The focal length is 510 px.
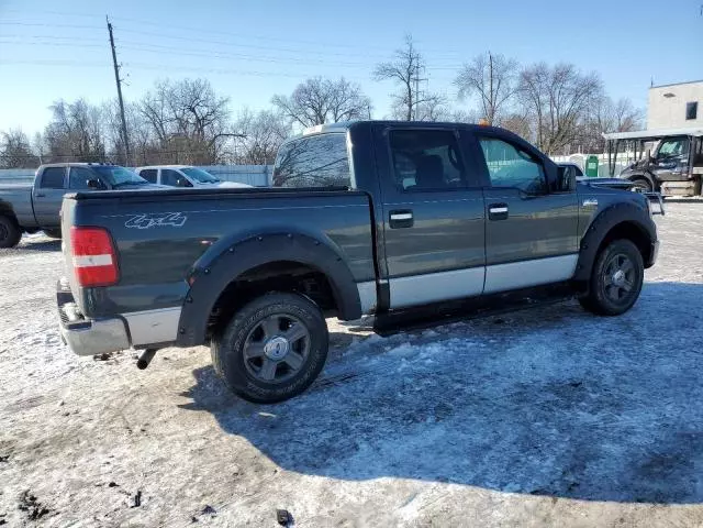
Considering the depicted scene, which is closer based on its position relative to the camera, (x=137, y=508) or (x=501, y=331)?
(x=137, y=508)

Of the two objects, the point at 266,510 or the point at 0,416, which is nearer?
the point at 266,510

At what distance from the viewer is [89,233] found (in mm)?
2979

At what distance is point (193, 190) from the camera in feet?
10.8

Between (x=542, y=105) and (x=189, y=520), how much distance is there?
6276cm

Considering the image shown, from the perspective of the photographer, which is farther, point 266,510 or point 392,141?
point 392,141

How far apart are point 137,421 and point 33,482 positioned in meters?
0.74

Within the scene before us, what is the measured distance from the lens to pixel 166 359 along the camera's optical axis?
15.2 feet

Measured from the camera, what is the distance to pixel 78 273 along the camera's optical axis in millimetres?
3014

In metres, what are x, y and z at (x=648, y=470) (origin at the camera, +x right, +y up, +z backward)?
(1.61, -1.12, -2.76)

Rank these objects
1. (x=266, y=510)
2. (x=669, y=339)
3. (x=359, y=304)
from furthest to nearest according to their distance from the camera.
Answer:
(x=669, y=339) → (x=359, y=304) → (x=266, y=510)

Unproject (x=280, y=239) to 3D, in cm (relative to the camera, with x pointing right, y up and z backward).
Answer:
(-48, 17, -344)

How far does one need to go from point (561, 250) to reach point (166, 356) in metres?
3.87

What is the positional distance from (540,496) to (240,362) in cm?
200

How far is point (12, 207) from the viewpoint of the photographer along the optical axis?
38.7 ft

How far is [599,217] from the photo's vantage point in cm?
509

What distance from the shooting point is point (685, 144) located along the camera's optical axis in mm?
18969

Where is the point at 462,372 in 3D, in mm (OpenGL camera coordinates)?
(893, -867, -4082)

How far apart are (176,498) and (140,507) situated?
18 centimetres

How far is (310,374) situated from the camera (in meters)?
3.76

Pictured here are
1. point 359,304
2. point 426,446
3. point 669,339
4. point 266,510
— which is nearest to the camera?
point 266,510

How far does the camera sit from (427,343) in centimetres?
469

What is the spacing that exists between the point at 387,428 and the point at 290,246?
1351 millimetres
